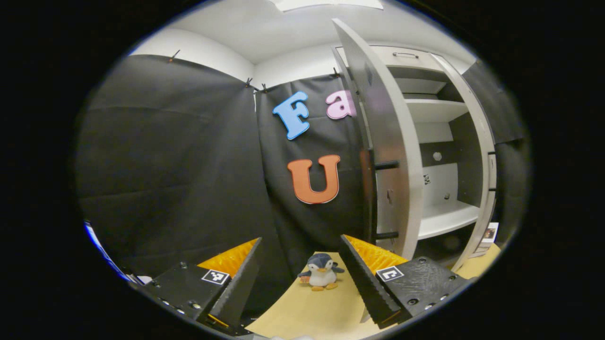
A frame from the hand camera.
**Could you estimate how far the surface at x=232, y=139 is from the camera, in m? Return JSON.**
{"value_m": 0.756}

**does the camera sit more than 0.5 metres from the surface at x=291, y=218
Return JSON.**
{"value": true}

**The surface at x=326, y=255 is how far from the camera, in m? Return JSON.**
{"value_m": 0.508}

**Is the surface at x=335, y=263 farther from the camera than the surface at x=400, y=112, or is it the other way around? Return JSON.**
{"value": "surface at x=335, y=263"}

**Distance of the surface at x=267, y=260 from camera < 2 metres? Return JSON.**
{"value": true}

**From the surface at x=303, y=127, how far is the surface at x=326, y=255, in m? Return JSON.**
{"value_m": 0.804}

